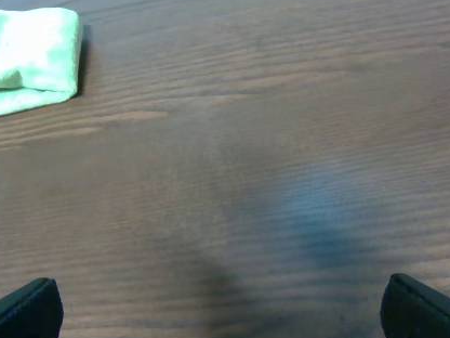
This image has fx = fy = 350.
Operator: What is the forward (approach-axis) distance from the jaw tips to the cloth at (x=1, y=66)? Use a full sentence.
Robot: Projected onto the approach axis, the distance from the fingertips to the cloth at (x=1, y=66) comes to 11.0 inches.
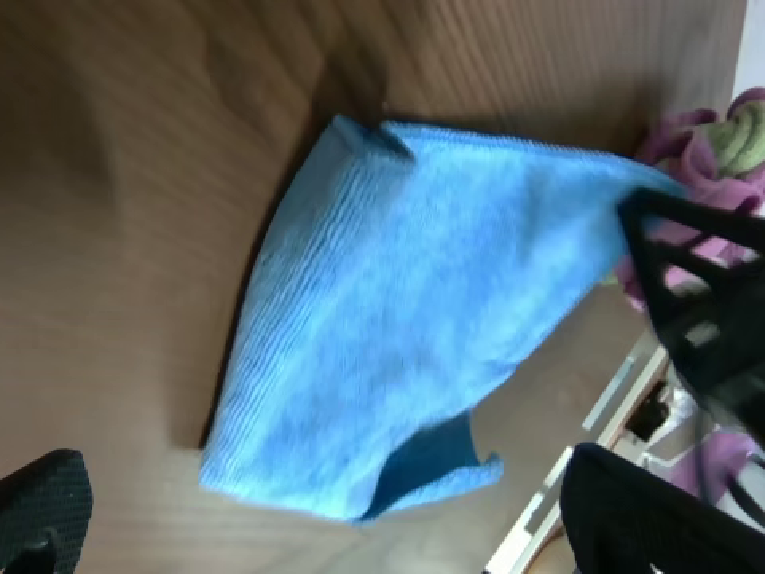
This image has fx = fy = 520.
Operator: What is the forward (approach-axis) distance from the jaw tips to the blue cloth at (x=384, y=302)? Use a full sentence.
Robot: Projected onto the approach axis, the distance from the fingertips to the blue cloth at (x=384, y=302) comes to 5.5 inches.
